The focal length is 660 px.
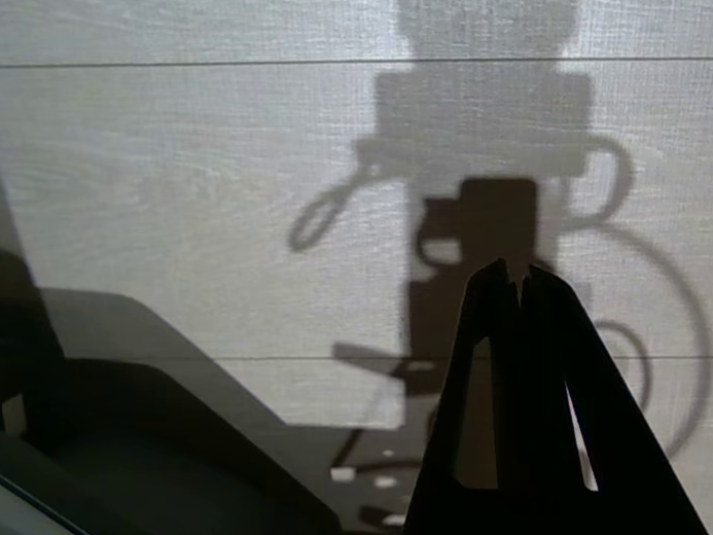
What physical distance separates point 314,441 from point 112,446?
0.456 feet

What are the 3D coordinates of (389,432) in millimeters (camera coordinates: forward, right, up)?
(484, 25, -121)

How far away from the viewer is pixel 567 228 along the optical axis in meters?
0.41

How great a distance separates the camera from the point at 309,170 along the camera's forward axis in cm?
42.9

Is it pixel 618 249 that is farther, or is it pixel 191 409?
pixel 191 409

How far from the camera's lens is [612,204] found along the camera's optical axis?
401mm

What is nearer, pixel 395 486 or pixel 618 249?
pixel 618 249

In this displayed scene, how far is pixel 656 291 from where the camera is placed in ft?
1.36

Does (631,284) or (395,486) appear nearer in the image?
(631,284)

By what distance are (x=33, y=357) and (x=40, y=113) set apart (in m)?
0.17

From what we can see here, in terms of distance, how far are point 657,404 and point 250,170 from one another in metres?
0.32

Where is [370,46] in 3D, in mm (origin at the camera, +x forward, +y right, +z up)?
(397, 10, 128)

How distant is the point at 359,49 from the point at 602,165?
160 mm

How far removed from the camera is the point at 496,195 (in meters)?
0.41

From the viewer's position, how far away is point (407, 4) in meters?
0.39

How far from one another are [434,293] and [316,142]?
122 millimetres

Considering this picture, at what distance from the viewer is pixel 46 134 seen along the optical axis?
1.479 ft

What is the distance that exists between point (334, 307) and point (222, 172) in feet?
0.36

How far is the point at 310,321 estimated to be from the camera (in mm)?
464

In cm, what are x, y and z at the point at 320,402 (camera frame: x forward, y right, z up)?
(48.5, -2.5, -9.7)

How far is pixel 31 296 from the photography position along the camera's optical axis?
493 millimetres
